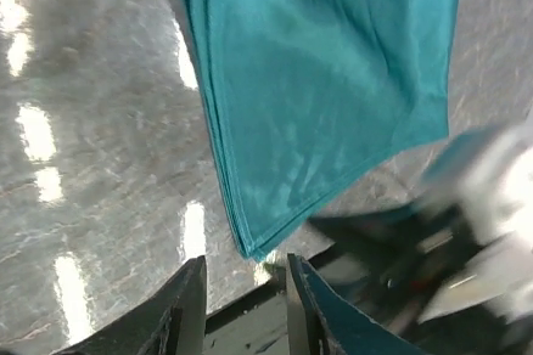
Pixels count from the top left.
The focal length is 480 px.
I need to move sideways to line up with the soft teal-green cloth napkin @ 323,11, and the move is 50 mm right.
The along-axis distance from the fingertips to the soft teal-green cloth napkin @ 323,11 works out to 218 mm.
